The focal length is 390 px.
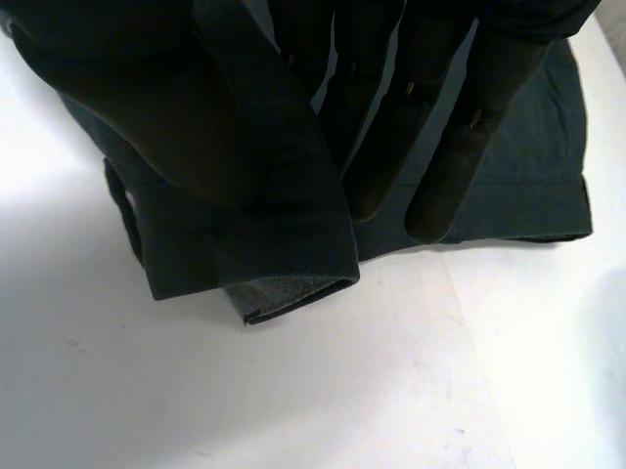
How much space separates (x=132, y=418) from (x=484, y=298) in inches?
8.44

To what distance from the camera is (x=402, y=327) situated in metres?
0.210

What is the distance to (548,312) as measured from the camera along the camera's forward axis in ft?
0.932

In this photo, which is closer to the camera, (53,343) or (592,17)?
(53,343)

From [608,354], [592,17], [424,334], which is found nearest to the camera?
[424,334]

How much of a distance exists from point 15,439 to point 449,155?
161mm

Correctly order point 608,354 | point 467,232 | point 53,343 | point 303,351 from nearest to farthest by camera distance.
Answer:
point 53,343
point 303,351
point 467,232
point 608,354

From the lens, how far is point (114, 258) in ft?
0.483

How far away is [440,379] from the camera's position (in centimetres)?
21.2

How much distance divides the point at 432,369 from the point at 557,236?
0.179 m

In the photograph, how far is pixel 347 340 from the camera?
189 mm

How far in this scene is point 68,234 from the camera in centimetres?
14.2

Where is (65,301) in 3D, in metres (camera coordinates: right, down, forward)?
(-0.086, 0.025, 0.134)

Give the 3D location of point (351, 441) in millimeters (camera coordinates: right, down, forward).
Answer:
(19, 95, 174)

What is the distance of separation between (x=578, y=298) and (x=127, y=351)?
0.333m

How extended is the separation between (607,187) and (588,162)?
0.038 meters

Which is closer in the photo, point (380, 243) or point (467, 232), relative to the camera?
point (380, 243)

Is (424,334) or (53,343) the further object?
(424,334)

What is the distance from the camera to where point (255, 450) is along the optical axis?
0.151 m

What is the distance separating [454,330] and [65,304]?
0.200 meters

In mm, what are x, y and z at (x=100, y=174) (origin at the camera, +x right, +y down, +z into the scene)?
(-84, -23, 154)

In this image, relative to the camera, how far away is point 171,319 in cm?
15.1

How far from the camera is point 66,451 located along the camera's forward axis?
0.122m
